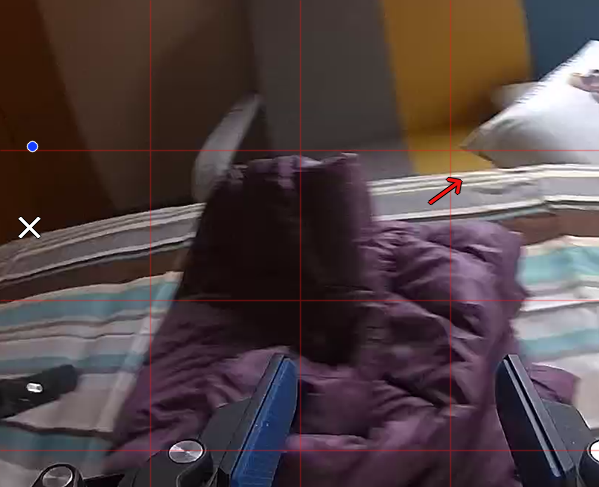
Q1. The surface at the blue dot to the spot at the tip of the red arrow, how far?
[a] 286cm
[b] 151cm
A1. b

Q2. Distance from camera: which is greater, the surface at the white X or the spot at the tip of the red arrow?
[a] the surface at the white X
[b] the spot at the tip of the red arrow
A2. a

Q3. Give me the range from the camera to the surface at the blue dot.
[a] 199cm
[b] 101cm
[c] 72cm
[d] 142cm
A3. d

